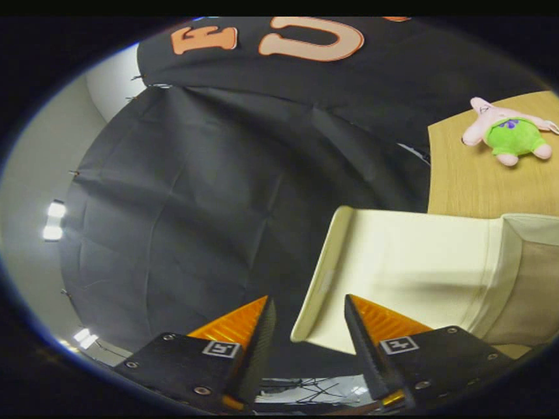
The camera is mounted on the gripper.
**Has the surface at [396, 344] got more than 13 cm of space between it and the camera?**
No.

**What distance separates the surface at [423, 358] from the camera? In cm, please. Tell me briefly.**
The surface at [423, 358] is at a depth of 4.5 cm.

**What is the distance between the camera and the surface at [456, 184]? In cm, please. Tell me briefly.**
The distance from the camera to the surface at [456, 184] is 35.1 cm.

**What's the distance from my viewpoint to the surface at [403, 321]? In cm, please. Tell me briefly.**
The distance from the camera to the surface at [403, 321] is 8.2 cm.

